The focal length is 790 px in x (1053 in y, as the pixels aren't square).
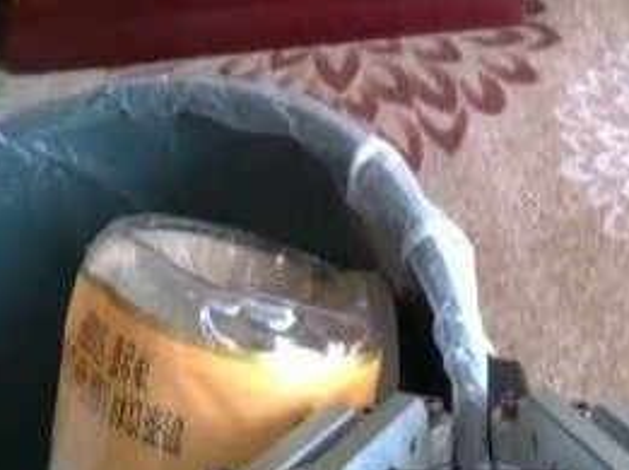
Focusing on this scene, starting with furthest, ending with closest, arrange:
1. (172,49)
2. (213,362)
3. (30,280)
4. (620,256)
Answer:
(172,49), (620,256), (30,280), (213,362)

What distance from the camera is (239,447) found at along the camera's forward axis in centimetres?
15.5

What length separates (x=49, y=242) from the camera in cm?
26.0

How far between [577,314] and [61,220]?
19.18 inches

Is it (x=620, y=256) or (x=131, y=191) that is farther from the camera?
(x=620, y=256)

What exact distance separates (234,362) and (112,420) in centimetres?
2.7

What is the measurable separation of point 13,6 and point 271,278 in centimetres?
79.7

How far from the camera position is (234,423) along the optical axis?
155mm

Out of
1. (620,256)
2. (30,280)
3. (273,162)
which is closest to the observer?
(273,162)

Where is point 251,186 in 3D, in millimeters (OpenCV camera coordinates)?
(-18, -12, 247)

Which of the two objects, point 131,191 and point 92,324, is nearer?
point 92,324

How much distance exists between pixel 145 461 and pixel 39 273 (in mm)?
121

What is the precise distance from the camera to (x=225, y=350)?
0.509 feet

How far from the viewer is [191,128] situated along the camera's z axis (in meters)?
0.249

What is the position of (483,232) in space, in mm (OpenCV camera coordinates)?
(155, -2, 705)

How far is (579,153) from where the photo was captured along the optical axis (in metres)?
0.760

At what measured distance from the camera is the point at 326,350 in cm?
16.3

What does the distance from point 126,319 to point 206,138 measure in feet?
0.307

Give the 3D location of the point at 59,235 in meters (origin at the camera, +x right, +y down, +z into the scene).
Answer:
(-0.079, -0.001, 0.260)

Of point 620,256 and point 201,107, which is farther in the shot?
point 620,256

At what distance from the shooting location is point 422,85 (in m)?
0.848

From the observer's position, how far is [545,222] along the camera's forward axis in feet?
2.319
